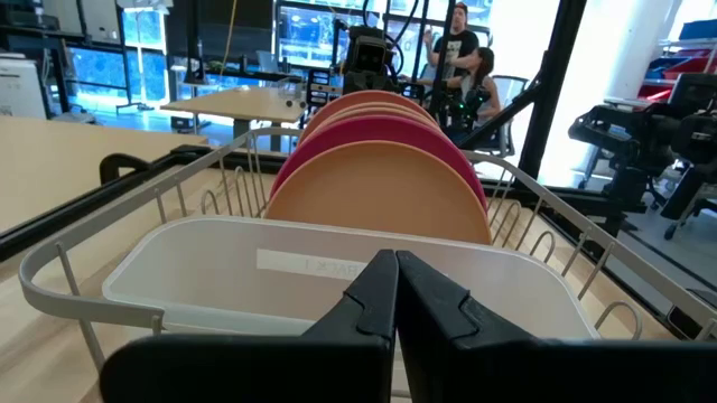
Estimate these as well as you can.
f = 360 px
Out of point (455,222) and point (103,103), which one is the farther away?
It would be point (103,103).
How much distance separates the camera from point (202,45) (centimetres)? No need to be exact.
Looks like 344cm.
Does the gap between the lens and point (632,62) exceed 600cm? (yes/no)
No
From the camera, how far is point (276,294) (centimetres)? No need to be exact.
Point (276,294) sits about 19cm away.
